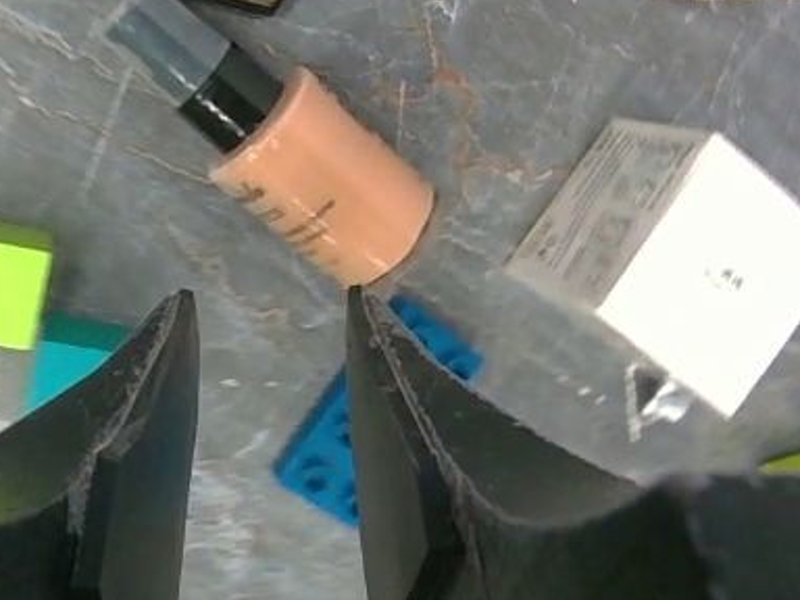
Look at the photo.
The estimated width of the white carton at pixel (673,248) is 2.8 inches.
